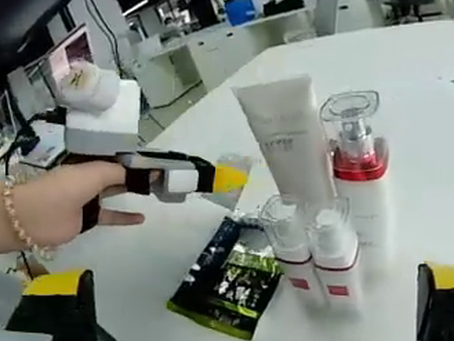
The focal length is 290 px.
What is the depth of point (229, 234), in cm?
35.5
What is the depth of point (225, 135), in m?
0.621
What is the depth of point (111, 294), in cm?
32.2
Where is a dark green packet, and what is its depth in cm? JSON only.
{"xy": [224, 293], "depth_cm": 27.8}
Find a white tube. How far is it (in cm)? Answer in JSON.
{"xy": [279, 108], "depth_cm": 20.4}
